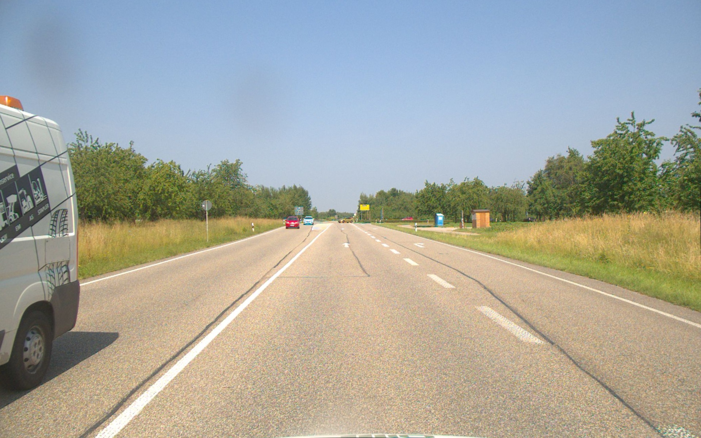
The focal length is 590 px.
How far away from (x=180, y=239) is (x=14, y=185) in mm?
28701

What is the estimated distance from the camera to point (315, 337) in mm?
7769

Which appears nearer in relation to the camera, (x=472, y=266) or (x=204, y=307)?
(x=204, y=307)

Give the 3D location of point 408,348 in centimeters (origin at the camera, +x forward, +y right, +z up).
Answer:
(706, 63, -152)

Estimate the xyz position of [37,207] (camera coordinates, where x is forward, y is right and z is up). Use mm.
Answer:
(5292, -2863, 67)

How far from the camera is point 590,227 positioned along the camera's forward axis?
78.5 ft

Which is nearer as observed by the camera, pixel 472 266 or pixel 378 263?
pixel 472 266

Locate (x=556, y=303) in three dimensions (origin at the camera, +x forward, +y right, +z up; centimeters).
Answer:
(1077, 365, -153)

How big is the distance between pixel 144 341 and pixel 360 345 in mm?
2789

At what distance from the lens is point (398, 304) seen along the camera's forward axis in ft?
35.0

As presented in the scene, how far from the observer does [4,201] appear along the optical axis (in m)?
4.75

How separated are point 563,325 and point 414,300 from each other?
323cm

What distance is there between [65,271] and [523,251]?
21.8m

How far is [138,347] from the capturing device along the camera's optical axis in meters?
7.20

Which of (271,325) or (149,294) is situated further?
(149,294)

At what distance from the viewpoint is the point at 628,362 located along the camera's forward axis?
253 inches

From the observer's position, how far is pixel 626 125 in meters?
45.2

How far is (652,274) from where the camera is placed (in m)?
14.8

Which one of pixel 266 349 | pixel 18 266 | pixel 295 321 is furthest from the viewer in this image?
pixel 295 321

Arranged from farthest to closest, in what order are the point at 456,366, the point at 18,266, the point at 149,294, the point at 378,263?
the point at 378,263 → the point at 149,294 → the point at 456,366 → the point at 18,266

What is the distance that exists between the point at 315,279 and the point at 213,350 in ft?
26.6

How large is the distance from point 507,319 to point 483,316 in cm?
42

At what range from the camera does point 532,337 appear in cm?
778
